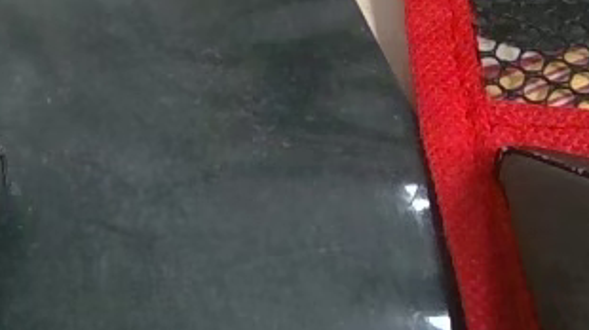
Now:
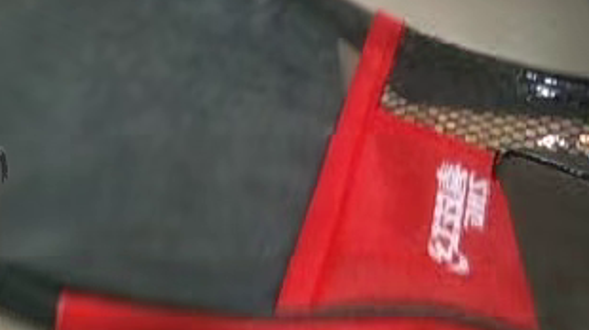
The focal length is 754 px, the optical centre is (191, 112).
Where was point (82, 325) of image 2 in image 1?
out of view
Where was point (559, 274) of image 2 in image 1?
on the gripper
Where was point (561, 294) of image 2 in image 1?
on the gripper
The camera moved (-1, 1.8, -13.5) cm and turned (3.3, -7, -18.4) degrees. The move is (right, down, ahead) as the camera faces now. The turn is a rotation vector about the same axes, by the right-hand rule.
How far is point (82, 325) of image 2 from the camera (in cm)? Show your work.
In image 1: out of view, so can't triangulate
Depth ≈ 19.9 cm
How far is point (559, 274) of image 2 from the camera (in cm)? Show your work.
In image 1: it moves with the camera, so can't triangulate
Depth ≈ 8.7 cm
